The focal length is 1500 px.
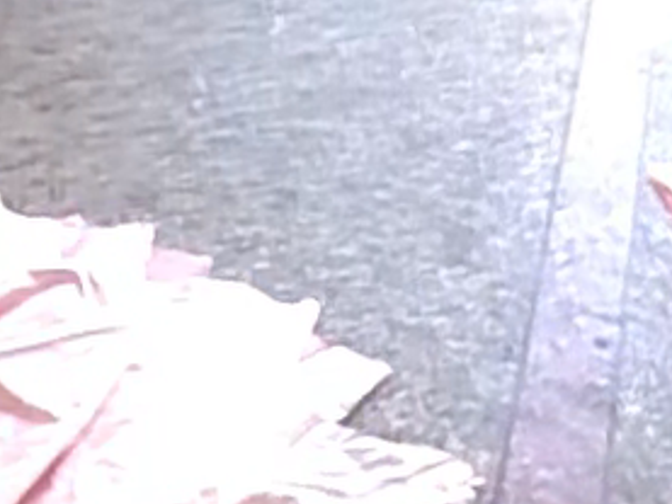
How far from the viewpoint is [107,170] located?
4.026 feet

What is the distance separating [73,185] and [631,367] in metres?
0.464

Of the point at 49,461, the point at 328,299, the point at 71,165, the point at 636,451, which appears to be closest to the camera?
the point at 49,461

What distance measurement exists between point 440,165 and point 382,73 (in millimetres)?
138

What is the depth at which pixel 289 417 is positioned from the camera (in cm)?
97.4

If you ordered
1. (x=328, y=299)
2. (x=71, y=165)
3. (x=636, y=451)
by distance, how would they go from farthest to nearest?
1. (x=71, y=165)
2. (x=328, y=299)
3. (x=636, y=451)

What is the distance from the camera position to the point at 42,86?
1309mm

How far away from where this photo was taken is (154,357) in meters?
1.009

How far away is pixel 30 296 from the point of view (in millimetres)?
1019

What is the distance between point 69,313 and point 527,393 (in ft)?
1.064

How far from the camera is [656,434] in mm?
1024

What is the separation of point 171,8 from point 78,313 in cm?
47.4

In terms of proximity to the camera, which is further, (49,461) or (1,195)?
(1,195)

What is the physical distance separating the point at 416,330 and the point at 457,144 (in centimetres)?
23.8

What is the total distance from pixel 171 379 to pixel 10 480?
146 mm

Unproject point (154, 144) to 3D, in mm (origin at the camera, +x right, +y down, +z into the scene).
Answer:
(-152, -90, 1255)

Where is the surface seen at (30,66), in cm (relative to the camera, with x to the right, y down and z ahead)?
(-27.0, -16.3, 132.4)

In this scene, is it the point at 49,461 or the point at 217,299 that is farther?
the point at 217,299

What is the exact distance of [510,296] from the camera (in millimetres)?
1131

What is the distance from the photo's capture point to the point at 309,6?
4.656 feet

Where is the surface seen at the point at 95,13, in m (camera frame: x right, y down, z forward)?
(-0.223, -0.222, 1.398)

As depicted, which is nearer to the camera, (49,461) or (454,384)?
(49,461)

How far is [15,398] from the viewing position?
0.950 m
